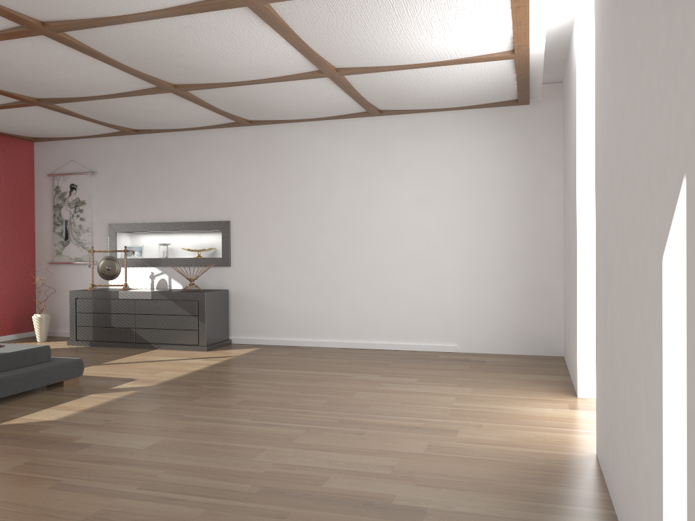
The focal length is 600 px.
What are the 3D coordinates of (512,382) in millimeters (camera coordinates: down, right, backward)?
(928, 1247, -4558)

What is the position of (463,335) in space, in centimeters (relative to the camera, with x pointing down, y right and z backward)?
(75, 115, -598)

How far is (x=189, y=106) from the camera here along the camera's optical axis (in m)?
5.56

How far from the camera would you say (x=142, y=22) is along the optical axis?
3556 mm

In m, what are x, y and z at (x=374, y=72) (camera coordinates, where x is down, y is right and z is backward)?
(-1.43, 0.20, -4.55)

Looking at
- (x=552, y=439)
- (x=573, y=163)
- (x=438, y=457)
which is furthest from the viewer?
(x=573, y=163)

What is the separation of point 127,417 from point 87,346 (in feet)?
10.6

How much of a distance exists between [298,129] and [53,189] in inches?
128

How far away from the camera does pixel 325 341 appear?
20.9 feet

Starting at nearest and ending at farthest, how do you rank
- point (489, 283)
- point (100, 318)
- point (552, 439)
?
1. point (552, 439)
2. point (489, 283)
3. point (100, 318)

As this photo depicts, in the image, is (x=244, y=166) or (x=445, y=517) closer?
(x=445, y=517)

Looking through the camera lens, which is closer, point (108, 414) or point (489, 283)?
point (108, 414)

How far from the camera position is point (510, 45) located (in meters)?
4.07

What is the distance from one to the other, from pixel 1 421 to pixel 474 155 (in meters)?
4.52

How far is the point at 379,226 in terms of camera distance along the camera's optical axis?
622 centimetres

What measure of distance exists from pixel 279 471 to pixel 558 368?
3180 mm

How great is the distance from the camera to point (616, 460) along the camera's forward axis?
2239 mm

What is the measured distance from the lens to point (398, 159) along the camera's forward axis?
6.15 meters

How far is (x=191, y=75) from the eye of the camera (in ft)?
14.9

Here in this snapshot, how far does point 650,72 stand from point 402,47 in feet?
8.30

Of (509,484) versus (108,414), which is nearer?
(509,484)

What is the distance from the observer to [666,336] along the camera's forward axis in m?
1.41

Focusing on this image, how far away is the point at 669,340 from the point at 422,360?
4.24 metres
